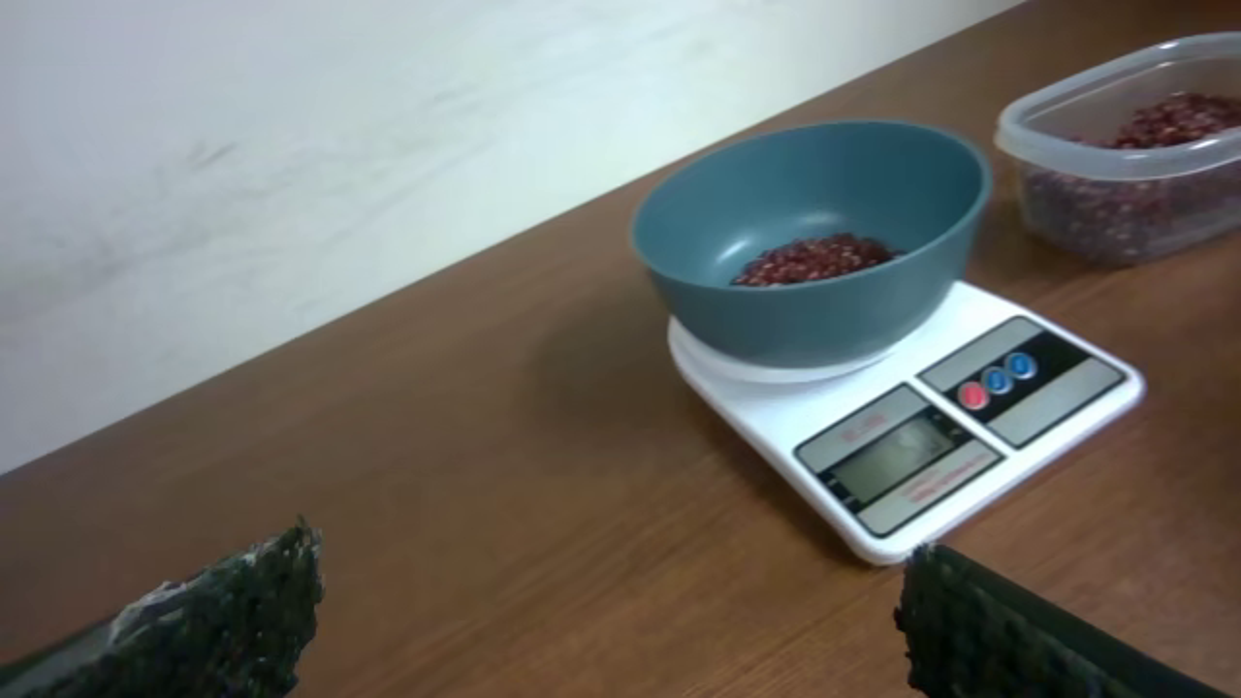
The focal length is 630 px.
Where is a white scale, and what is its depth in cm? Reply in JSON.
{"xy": [902, 435], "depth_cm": 28.1}
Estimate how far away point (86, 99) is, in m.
0.460
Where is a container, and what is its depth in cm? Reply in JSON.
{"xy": [1121, 204], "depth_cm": 32.3}
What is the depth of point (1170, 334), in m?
0.306
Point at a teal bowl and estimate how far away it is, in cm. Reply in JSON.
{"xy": [885, 181], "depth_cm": 35.4}
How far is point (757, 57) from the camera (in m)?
0.656
